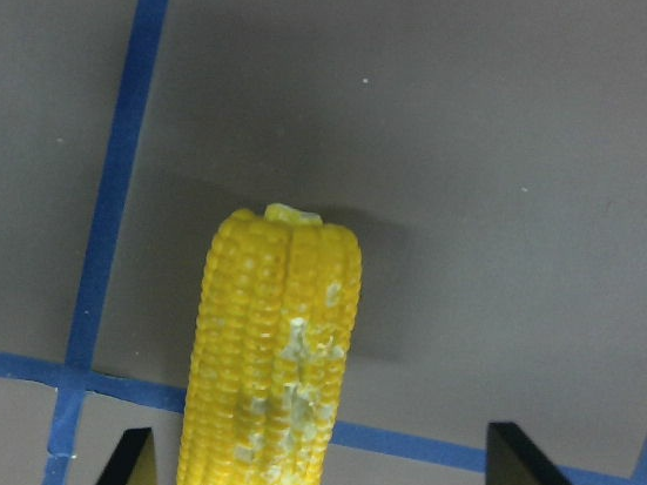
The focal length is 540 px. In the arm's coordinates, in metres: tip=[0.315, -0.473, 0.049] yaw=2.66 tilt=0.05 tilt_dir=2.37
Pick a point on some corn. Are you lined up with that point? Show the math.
Corn: at (280, 295)
Spot straight below the gripper: (313, 423)
Error right in the image ≈ -0.010 m
Error up in the image ≈ 0.041 m
Image right, in the arm's axes = (cos(yaw), sin(yaw)) = (cos(2.66), sin(2.66)) = (-0.886, 0.463)
Image up, in the arm's axes = (-sin(yaw), cos(yaw)) = (-0.463, -0.886)
Move = error right * image right + error up * image up = -0.010 * (-0.886, 0.463) + 0.041 * (-0.463, -0.886) = (-0.010, -0.041) m
Target = tip + move = (0.315, -0.473) + (-0.010, -0.041) = (0.305, -0.514) m
Length of the move = sqrt((-0.010)^2 + (-0.041)^2) = 0.042 m
Lined up (within 0.02 m)? 0.042 >= 0.02, so no
